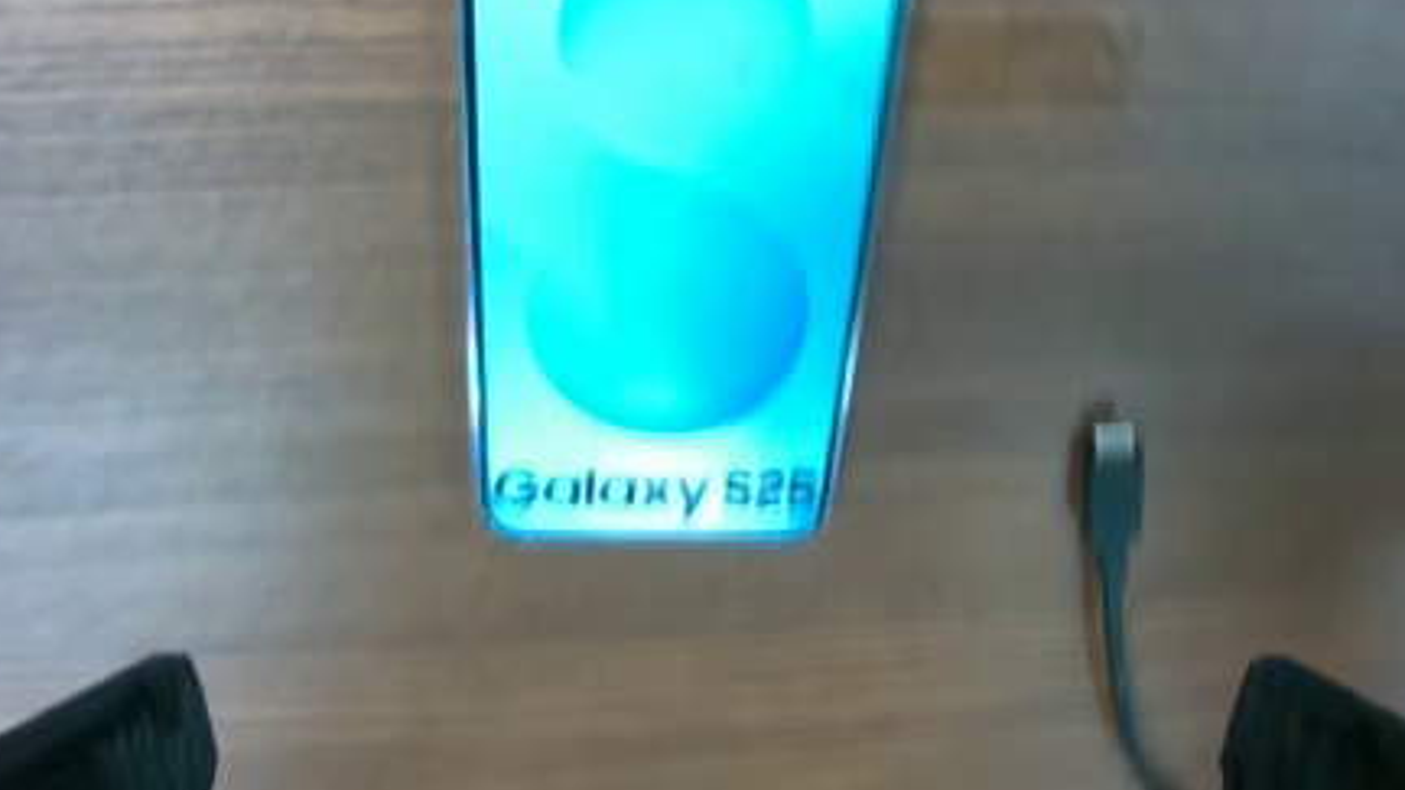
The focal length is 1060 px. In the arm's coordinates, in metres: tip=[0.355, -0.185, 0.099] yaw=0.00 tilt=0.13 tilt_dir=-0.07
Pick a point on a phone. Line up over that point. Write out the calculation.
Phone: at (674, 173)
Going straight down, the gripper lands at: (654, 270)
Error right in the picture ≈ 0.004 m
Error up in the picture ≈ 0.018 m
Picture right, in the arm's axes = (cos(yaw), sin(yaw)) = (cos(0.00), sin(0.00)) = (1.000, 0.000)
Picture up, in the arm's axes = (-sin(yaw), cos(yaw)) = (0.000, 1.000)
Move = error right × picture right + error up × picture up = 0.004 × (1.000, 0.000) + 0.018 × (0.000, 1.000) = (0.004, 0.018) m
New position = tip + move = (0.355, -0.185) + (0.004, 0.018) = (0.359, -0.167) m
Distance to move = √(0.004² + 0.018²) = 0.018 m
Lined up already (within 0.02 m)? 0.018 < 0.02, so yes
